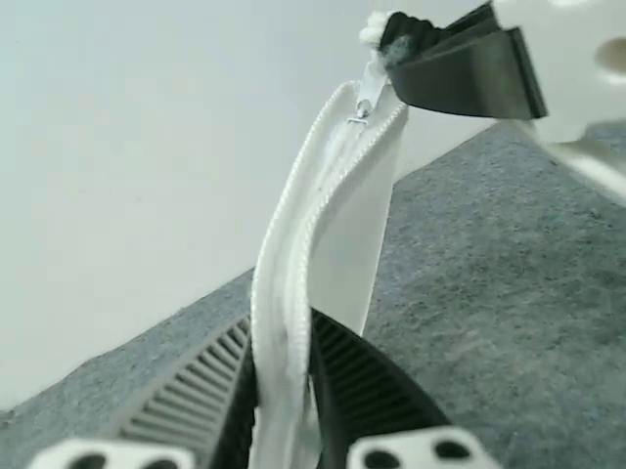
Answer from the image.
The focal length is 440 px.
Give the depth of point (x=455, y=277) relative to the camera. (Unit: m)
0.303 metres from the camera.
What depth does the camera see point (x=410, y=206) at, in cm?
I'd say 40.2 centimetres.
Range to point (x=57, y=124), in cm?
Looks like 37.5 centimetres.
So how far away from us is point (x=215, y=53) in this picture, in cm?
Depth: 39.8 centimetres.
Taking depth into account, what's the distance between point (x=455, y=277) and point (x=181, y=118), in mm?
Somewhere around 280 millimetres.
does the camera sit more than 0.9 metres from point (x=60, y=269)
Nope.
